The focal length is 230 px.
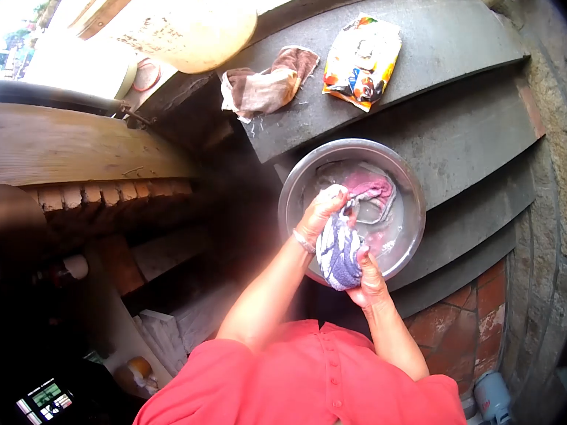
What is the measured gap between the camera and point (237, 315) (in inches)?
13.18

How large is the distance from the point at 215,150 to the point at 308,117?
0.477 metres

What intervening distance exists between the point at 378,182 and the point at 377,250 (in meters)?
0.174

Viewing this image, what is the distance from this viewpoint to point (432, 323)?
1.004 m

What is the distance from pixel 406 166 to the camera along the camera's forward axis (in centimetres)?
44.4

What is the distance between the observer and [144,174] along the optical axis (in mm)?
509

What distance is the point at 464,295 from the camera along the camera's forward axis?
0.924 m

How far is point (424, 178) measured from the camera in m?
0.526

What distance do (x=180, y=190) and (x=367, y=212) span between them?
569 mm

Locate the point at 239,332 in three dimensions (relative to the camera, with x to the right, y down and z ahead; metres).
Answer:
(-0.071, 0.195, 0.325)

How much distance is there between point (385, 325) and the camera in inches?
12.85

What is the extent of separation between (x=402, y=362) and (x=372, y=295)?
145 millimetres

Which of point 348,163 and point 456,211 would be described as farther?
point 456,211

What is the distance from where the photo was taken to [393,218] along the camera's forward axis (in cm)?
52.7

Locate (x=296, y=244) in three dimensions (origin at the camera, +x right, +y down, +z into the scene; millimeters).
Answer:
(22, 55, 381)

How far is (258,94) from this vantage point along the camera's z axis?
1.424 feet

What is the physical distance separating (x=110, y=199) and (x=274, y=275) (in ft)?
1.319

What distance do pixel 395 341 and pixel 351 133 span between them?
1.679 ft

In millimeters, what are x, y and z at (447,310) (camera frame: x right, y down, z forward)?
(976, 580, 978)
